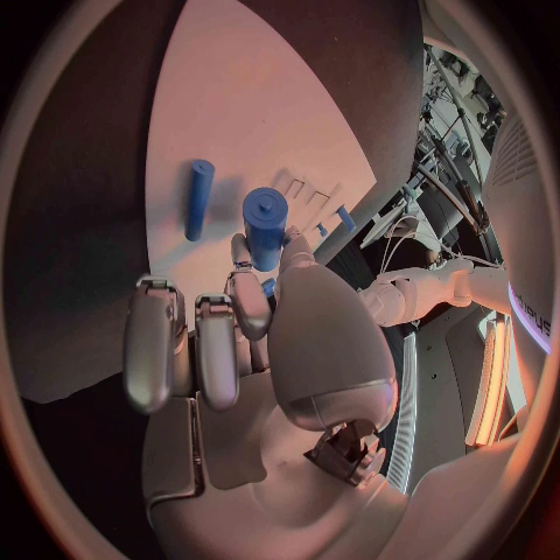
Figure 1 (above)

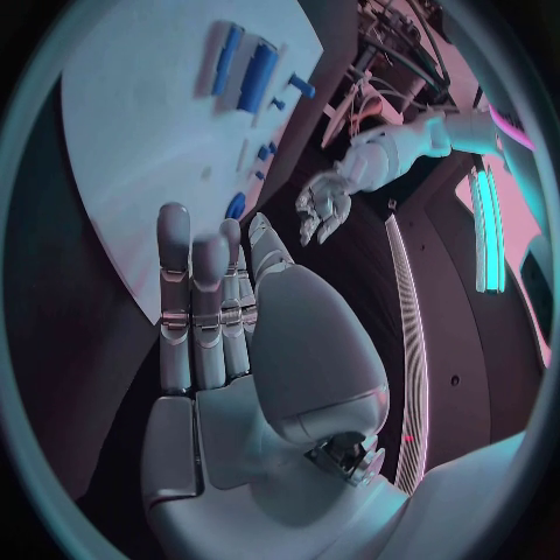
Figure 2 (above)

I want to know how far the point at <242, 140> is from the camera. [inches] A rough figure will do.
8 in.

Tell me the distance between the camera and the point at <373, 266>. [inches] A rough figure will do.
63 in.

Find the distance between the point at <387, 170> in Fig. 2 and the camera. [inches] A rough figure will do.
11 in.

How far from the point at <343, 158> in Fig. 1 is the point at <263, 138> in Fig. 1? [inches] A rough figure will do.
5 in.

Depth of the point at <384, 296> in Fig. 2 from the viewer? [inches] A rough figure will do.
59 in.

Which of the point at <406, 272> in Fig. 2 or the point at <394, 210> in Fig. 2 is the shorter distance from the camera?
The point at <406, 272> in Fig. 2.

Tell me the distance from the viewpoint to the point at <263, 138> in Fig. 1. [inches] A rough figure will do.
4 in.

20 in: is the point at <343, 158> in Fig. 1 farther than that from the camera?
No.

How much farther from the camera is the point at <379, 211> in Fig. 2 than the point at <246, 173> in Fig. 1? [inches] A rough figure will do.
93 in.

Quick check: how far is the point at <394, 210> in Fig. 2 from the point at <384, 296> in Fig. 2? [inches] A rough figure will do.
70 in.

